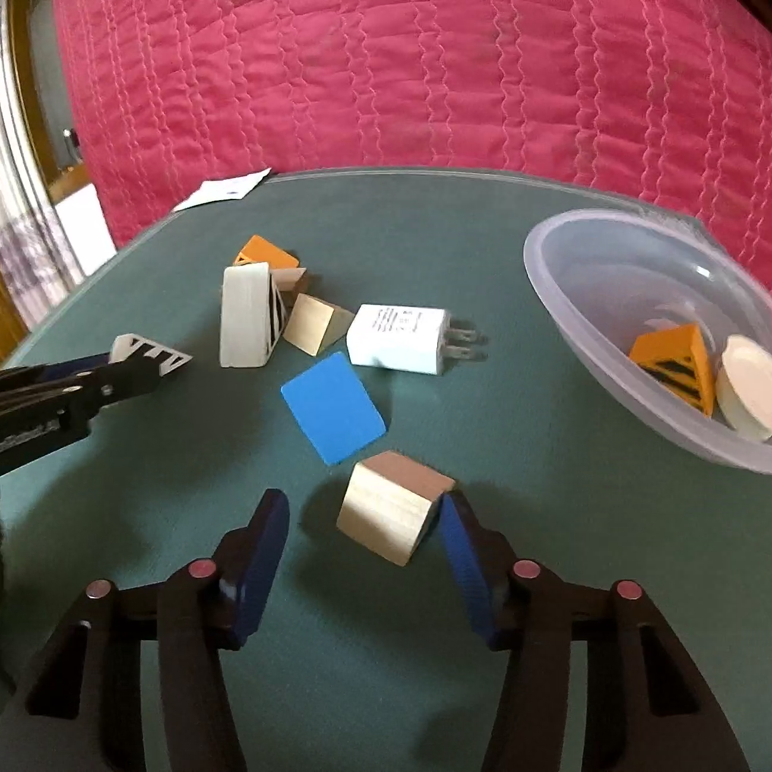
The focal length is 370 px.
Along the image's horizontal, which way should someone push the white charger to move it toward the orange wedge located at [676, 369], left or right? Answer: right
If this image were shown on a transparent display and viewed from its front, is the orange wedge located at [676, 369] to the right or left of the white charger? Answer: right
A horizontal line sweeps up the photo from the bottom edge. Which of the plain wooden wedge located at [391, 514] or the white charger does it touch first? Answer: the plain wooden wedge
